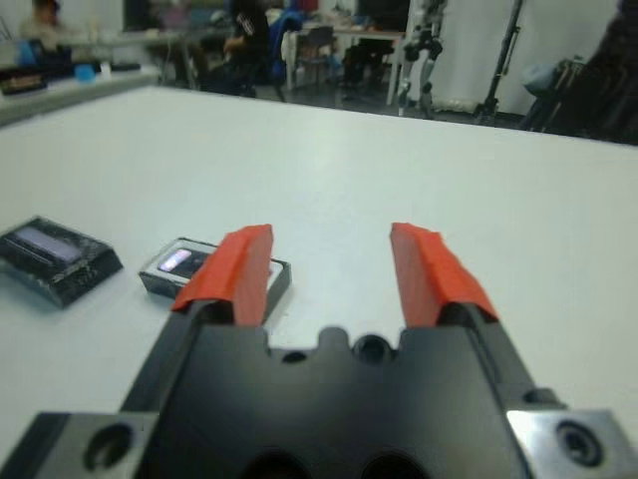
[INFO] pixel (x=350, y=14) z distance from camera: 321 cm
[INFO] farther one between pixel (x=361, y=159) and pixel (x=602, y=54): pixel (x=602, y=54)
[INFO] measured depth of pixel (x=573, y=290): 24 cm
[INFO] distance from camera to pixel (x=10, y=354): 19 cm
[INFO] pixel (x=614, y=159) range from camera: 46 cm
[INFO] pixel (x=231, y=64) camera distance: 248 cm
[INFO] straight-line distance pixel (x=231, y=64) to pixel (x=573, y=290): 296 cm
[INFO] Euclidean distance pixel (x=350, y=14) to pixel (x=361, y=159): 374 cm
